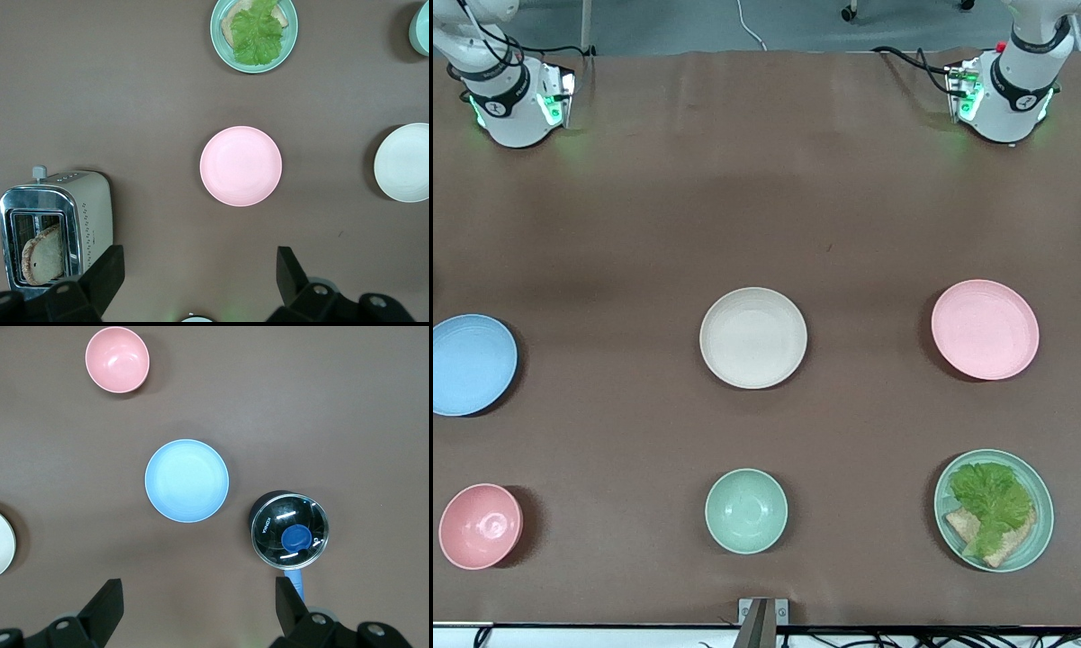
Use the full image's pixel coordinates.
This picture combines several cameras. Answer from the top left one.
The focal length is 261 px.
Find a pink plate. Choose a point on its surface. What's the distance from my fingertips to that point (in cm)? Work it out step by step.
Where the fingertips would meet: pixel (200, 262), depth ≈ 16.4 cm
Pink plate: pixel (241, 166), depth ≈ 65.5 cm
Forward = object depth - fingertip depth = 65.5 - 16.4 = 49.1 cm
Right of the fingertips ≈ 7.2 cm
Down from the fingertips ≈ -5.7 cm
Total distance = √(forward² + right² + down²) = √(49.1² + 7.2² + (-5.7)²) = 50.0 cm
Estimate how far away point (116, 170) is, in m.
0.658
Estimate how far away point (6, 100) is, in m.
0.629
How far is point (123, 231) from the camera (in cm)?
68.4
